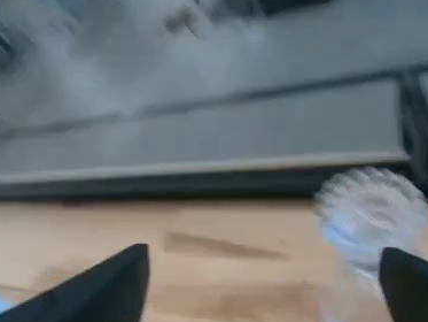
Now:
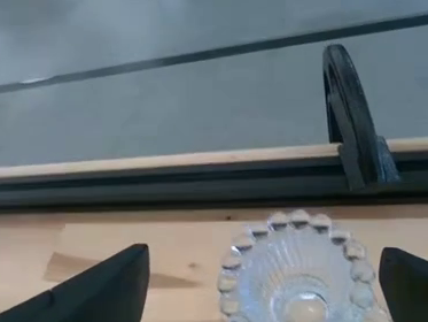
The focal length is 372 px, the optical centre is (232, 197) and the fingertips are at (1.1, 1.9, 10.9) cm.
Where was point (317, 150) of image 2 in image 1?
[390, 154]
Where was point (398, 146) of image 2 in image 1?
out of view
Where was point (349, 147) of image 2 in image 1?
[417, 151]
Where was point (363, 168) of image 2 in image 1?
out of view
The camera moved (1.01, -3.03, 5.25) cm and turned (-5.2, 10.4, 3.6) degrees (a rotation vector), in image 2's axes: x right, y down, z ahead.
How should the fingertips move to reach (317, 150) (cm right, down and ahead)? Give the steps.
Match in image 1: (390, 154)
Lens distortion: small
With the camera's turn undone = (390, 154) rotated by (5.2, -10.4, -3.6) degrees = (313, 115)
Shift in y = 115 - 150 = -35 px
Pixels from centre = 115 - 197 = -82 px
Depth = (focal length * move down - pixels from centre * move ahead) / shift = (372 * (-3.03) - (-82) * 5.25) / (-35) = (-1127.16 - (-430.5)) / (-35) = -696.66 / (-35) = 19.9 cm
Right of the camera = (x - centre x) * depth / focal length = (317 - 232) * 19.9 / 372 = 4.5 cm
Down from the camera = (y - centre y) * depth / focal length = (150 - 197) * 19.9 / 372 = -2.5 cm
Offset = (right, down, depth) - fingertips = (4.5, -2.5, 19.9) - (1.1, 1.9, 10.9) = (3.4, -4.4, 9.0) cm
Between the fingers? no
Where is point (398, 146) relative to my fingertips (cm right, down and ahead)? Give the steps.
Match in image 1: out of view, so can't triangulate
Estimated depth ≈ 18.6 cm
Right of the camera = (x - centre x) * depth / focal length = (398 - 232) * 18.6 / 372 = 8.3 cm
Down from the camera = (y - centre y) * depth / focal length = (146 - 197) * 18.6 / 372 = -2.6 cm
Offset = (right, down, depth) - fingertips = (8.3, -2.6, 18.6) - (1.1, 1.9, 10.9) = (7.2, -4.5, 7.7) cm
Between the fingers? no
